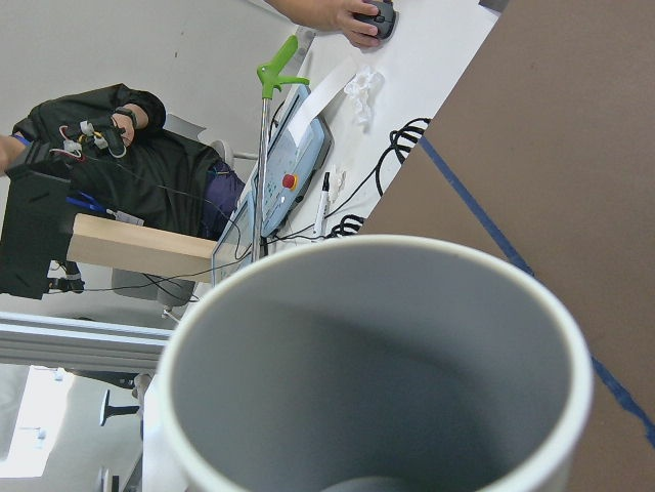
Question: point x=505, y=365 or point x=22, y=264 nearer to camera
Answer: point x=505, y=365

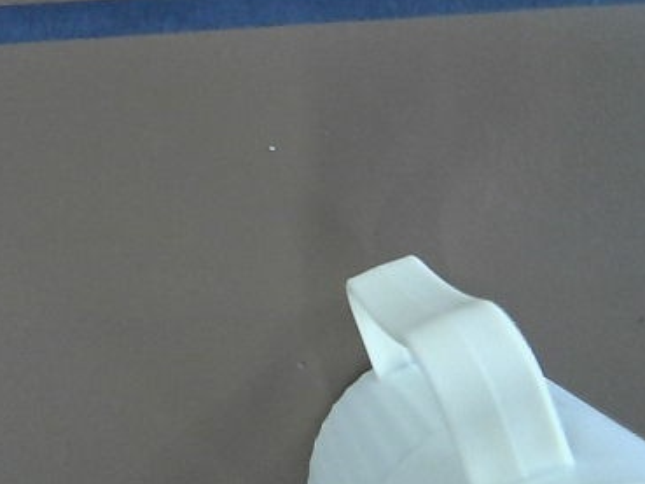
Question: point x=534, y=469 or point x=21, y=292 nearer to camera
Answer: point x=534, y=469

